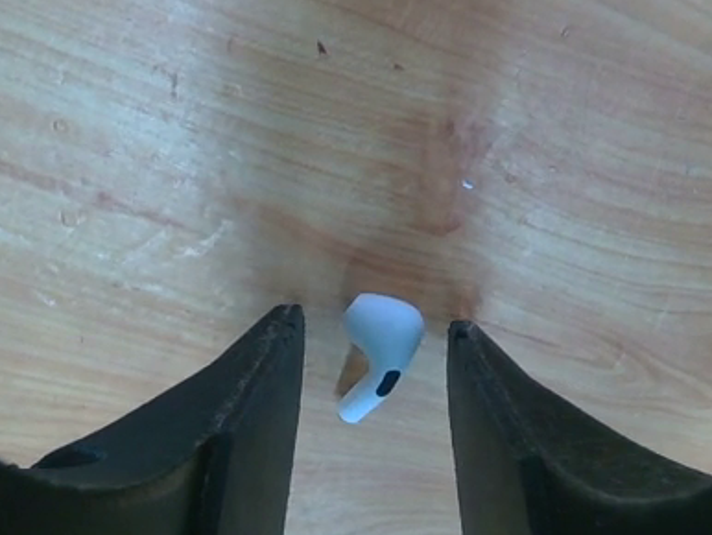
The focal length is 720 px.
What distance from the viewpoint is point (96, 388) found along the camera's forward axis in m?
0.159

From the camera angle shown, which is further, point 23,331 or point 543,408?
point 23,331

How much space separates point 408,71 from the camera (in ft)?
0.423

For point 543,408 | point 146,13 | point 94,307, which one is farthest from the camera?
point 94,307

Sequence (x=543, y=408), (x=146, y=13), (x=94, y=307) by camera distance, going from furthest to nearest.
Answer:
(x=94, y=307) > (x=146, y=13) > (x=543, y=408)

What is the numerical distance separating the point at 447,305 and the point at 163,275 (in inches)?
2.31

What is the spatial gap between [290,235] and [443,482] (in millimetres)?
74

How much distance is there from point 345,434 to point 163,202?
6.7 cm

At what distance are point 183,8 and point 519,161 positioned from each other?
0.221 feet

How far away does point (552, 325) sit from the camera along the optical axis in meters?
0.155

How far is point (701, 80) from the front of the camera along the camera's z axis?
0.131 meters

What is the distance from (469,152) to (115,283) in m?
0.076

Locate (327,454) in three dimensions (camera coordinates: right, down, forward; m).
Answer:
(-0.007, 0.043, 0.169)

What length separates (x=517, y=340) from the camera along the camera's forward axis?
15.6cm

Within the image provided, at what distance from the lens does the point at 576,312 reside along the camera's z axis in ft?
0.503

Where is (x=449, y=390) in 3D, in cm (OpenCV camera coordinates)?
(1.8, 2.3, 13.7)

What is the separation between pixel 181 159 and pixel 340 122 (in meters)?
0.031

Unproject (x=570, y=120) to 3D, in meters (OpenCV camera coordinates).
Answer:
(0.041, -0.028, 0.134)

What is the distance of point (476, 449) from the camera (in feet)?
0.314

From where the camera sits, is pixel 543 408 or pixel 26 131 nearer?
pixel 543 408

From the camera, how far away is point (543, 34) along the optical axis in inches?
4.97

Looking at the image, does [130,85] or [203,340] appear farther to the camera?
[203,340]

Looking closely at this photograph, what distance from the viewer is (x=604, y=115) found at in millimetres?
134
